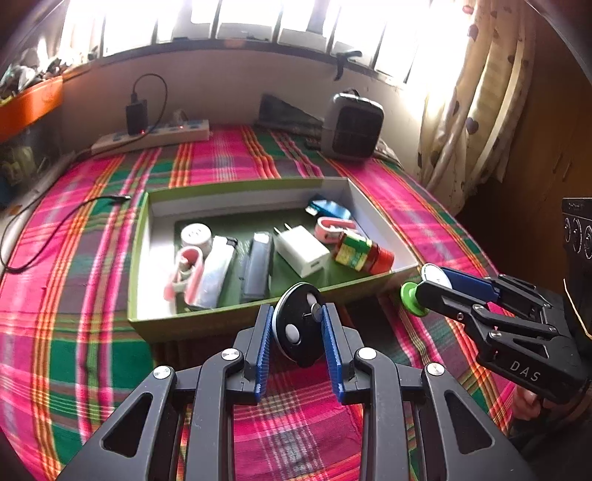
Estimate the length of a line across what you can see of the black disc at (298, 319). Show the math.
Real size: about 4.3 cm
Edge pixels: (298, 283), (298, 365)
Apparent size = 365 - 283 = 82 px
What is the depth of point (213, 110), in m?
0.43
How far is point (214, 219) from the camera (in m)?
0.23
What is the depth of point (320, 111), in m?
0.51
